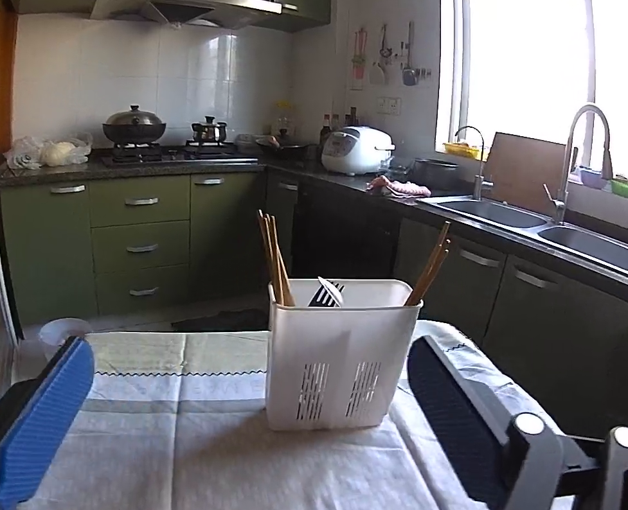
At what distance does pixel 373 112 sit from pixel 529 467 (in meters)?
2.12

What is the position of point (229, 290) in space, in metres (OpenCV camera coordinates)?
(-0.442, 0.189, 2.040)

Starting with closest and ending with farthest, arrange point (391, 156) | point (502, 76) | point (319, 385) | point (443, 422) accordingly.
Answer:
point (443, 422) < point (319, 385) < point (502, 76) < point (391, 156)

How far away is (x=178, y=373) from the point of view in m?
0.47

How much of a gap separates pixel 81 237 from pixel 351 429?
60.05 inches

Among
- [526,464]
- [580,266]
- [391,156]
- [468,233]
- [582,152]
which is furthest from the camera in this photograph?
[391,156]

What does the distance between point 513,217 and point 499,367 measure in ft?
1.85

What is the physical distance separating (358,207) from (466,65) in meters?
0.95

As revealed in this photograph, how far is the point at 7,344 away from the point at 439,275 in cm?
163.6

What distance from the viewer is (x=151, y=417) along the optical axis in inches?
15.06

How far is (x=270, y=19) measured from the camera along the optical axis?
6.543 ft

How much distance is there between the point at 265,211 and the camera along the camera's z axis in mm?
1973

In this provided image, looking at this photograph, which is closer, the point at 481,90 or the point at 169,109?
the point at 481,90

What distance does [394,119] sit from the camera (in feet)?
6.28

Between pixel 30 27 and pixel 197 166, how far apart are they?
124.4 cm

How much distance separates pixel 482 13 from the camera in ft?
4.88

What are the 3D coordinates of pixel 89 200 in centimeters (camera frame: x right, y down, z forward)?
(-93.9, -22.7, 146.0)

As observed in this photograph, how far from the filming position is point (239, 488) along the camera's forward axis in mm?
315

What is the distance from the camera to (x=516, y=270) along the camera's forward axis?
937mm

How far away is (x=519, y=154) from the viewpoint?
4.549 feet

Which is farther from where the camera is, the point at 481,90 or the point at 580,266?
the point at 481,90

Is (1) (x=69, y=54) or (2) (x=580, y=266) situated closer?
(2) (x=580, y=266)

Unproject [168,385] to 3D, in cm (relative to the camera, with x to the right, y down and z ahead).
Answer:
(-17.2, 16.1, 43.9)
